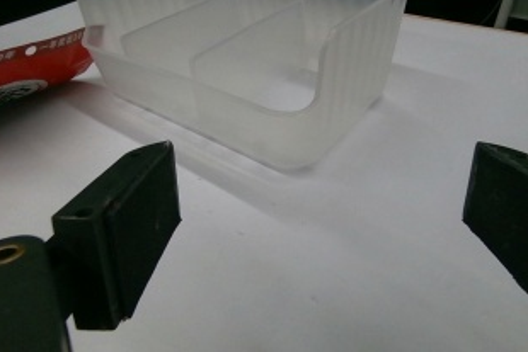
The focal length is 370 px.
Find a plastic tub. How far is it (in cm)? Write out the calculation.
Location: (252, 46)
Edge pixels: (83, 39), (386, 74)
Size in the image = sqrt((386 - 83)^2 + (74 - 39)^2) = 305 px
Real size: about 24.3 cm
Depth = focal length * real size / size in the image = 370 * 24.3 / 305 = 29.5 cm
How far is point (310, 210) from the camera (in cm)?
22.1
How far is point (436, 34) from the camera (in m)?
0.39
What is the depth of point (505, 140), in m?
0.26
